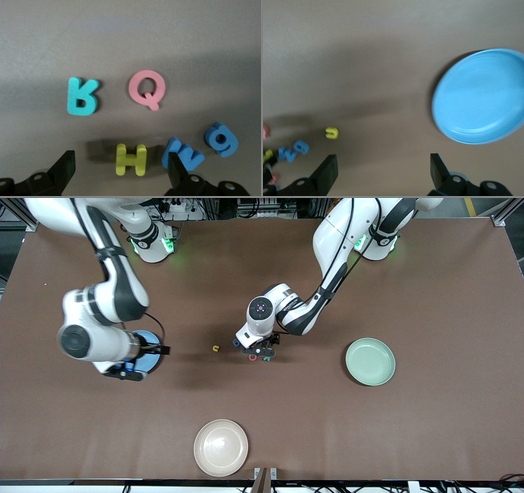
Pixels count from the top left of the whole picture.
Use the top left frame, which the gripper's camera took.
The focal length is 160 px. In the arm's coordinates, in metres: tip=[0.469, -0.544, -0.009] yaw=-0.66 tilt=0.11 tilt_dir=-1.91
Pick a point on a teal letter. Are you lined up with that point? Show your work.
Teal letter: at (83, 96)
Where the gripper would land: (121, 159)
Gap right in the image ~ -0.032 m
Gap up in the image ~ 0.069 m
Image right, in the arm's axes = (cos(yaw), sin(yaw)) = (cos(-0.66), sin(-0.66)) = (0.790, -0.613)
Image up, in the arm's axes = (-sin(yaw), cos(yaw)) = (0.613, 0.790)
Move = gap right * image right + gap up * image up = -0.032 * (0.790, -0.613) + 0.069 * (0.613, 0.790) = (0.017, 0.074) m
Target = tip + move = (0.469, -0.544) + (0.017, 0.074) = (0.486, -0.470) m
Distance to move = sqrt(0.017**2 + 0.074**2) = 0.076 m
Lined up (within 0.02 m)? 0.076 >= 0.02, so no
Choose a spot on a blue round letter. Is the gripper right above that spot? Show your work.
Blue round letter: at (221, 140)
Where the gripper would land: (121, 159)
Gap right in the image ~ 0.099 m
Gap up in the image ~ 0.021 m
Image right, in the arm's axes = (cos(yaw), sin(yaw)) = (cos(-0.66), sin(-0.66)) = (0.790, -0.613)
Image up, in the arm's axes = (-sin(yaw), cos(yaw)) = (0.613, 0.790)
Move = gap right * image right + gap up * image up = 0.099 * (0.790, -0.613) + 0.021 * (0.613, 0.790) = (0.091, -0.044) m
Target = tip + move = (0.469, -0.544) + (0.091, -0.044) = (0.560, -0.588) m
Distance to move = sqrt(0.091**2 + (-0.044)**2) = 0.101 m
Lined up (within 0.02 m)? 0.101 >= 0.02, so no
